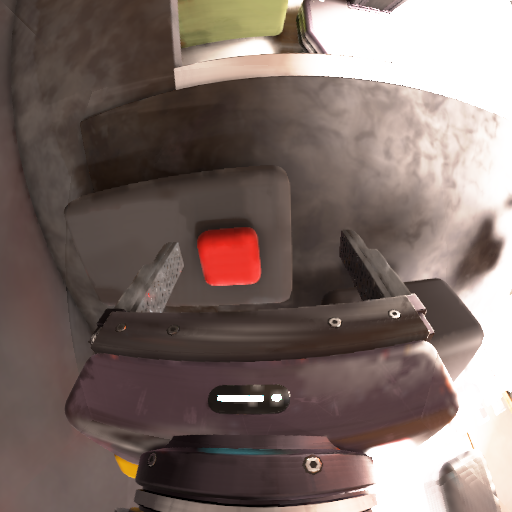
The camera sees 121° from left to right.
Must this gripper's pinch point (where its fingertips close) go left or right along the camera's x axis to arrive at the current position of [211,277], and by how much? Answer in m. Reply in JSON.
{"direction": "left", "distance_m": 0.044}

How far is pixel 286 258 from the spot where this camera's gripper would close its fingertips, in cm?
8.0

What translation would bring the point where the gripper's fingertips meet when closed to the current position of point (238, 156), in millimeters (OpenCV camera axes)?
(-21, -103, 86)

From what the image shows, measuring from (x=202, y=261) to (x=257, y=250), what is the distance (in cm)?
5.1

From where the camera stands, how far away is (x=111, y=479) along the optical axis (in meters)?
0.318

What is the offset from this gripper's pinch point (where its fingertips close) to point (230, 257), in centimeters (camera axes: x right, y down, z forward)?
(-2.5, 0.7, 4.7)

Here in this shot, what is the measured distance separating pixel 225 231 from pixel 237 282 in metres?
0.049

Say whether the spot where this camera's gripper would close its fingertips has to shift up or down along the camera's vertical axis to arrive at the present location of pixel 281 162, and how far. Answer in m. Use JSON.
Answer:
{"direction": "up", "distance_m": 0.097}

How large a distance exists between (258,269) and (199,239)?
0.060 metres

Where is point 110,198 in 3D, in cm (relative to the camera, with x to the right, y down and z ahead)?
(-14.7, -5.8, 21.0)

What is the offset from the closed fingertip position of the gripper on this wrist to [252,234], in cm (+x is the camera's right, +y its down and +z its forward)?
(-0.5, -1.3, 4.3)

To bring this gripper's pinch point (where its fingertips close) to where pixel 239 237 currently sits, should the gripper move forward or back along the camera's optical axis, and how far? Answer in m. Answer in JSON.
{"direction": "forward", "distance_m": 0.040}

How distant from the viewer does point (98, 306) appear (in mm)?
383

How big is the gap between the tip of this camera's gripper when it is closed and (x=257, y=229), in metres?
0.060

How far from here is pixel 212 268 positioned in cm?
21.7

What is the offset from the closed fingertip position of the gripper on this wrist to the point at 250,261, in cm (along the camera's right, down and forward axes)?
(-0.7, 1.0, 4.9)

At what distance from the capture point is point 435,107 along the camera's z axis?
201 mm

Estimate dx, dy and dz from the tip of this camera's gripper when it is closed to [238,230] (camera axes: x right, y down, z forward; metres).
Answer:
(-0.017, -0.017, 0.045)

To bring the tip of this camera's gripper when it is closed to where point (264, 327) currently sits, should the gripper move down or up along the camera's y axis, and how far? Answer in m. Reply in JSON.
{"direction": "down", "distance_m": 0.027}

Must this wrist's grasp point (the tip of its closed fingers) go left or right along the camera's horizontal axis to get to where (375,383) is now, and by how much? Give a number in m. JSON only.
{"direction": "right", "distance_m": 0.027}
